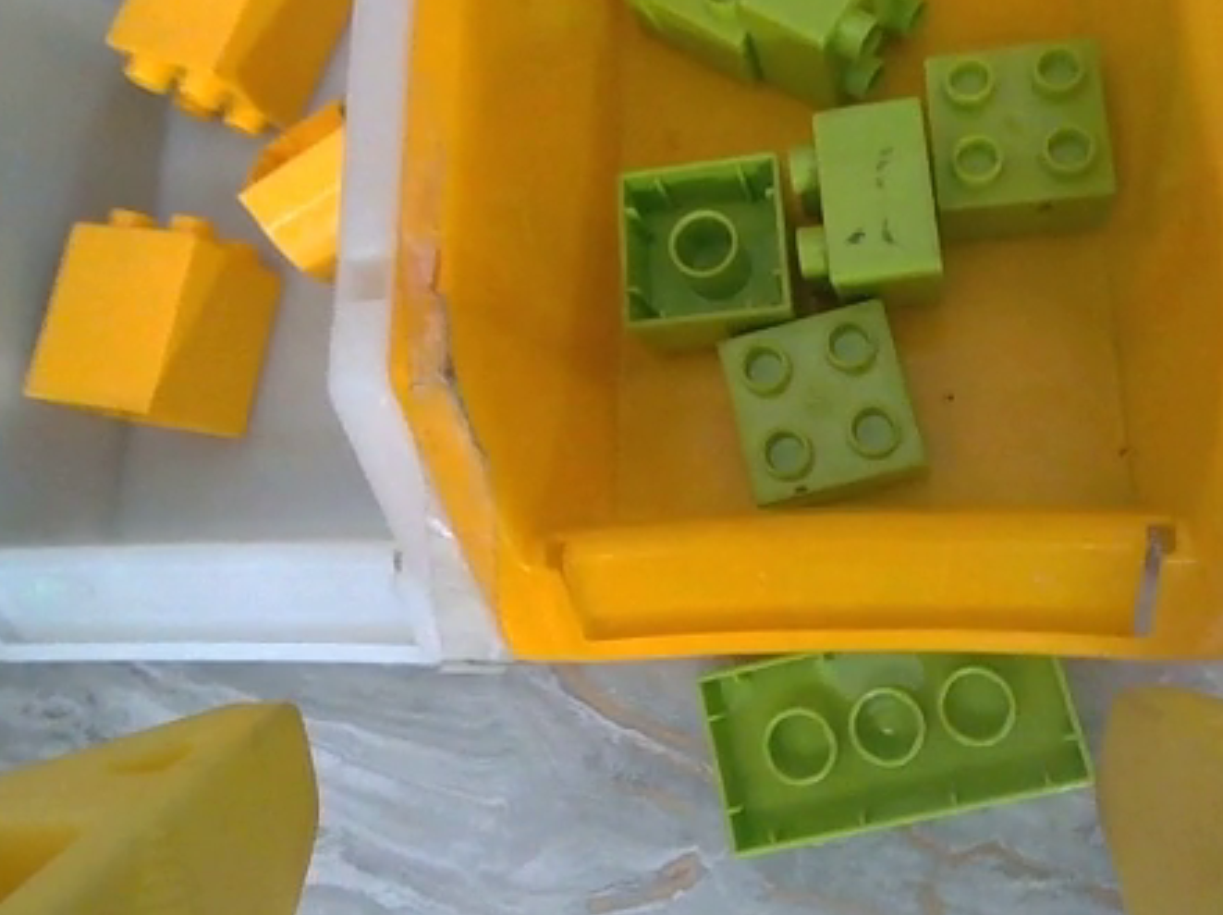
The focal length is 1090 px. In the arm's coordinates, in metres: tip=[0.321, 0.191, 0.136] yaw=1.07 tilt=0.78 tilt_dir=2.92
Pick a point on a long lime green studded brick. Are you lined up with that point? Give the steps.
Long lime green studded brick: pixel (891, 744)
Where the gripper would land if lowered straight down: (863, 707)
Gap right in the image ≈ 0.005 m
Gap up in the image ≈ -0.007 m
Image right, in the arm's axes = (cos(yaw), sin(yaw)) = (cos(1.07), sin(1.07)) = (0.480, 0.877)
Image up, in the arm's axes = (-sin(yaw), cos(yaw)) = (-0.877, 0.480)
Move = gap right * image right + gap up * image up = 0.005 * (0.480, 0.877) + (-0.007) * (-0.877, 0.480) = (0.009, 0.001) m
Goal = tip + move = (0.321, 0.191) + (0.009, 0.001) = (0.330, 0.192) m
Length of the move = sqrt(0.009^2 + 0.001^2) = 0.009 m
Lined up (within 0.02 m)? 0.009 < 0.02, so yes
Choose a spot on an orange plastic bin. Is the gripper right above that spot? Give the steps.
Orange plastic bin: pixel (858, 583)
Where the gripper would land if lowered straight down: (863, 707)
Gap right in the image ≈ 0.004 m
Gap up in the image ≈ 0.019 m
Image right, in the arm's axes = (cos(yaw), sin(yaw)) = (cos(1.07), sin(1.07)) = (0.480, 0.877)
Image up, in the arm's axes = (-sin(yaw), cos(yaw)) = (-0.877, 0.480)
Move = gap right * image right + gap up * image up = 0.004 * (0.480, 0.877) + 0.019 * (-0.877, 0.480) = (-0.015, 0.013) m
Goal = tip + move = (0.321, 0.191) + (-0.015, 0.013) = (0.306, 0.204) m
Length of the move = sqrt((-0.015)^2 + 0.013^2) = 0.01985 m
Lined up (within 0.02 m)? 0.01985 < 0.02, so yes
